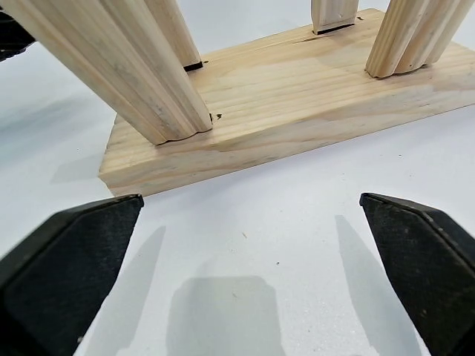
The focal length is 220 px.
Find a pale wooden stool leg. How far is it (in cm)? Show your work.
Pixel: (111, 41)
Edge pixels: (87, 84), (151, 13)
Size in pixels = sqrt((151 - 87)^2 + (84 - 13)^2) = 96 px
Physical size: about 3.8 cm
Depth = focal length * physical size / size in pixels = 220 * 3.8 / 96 = 8.7 cm
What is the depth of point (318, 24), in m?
0.19
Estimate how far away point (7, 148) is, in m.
0.23
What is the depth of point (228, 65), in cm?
18.8
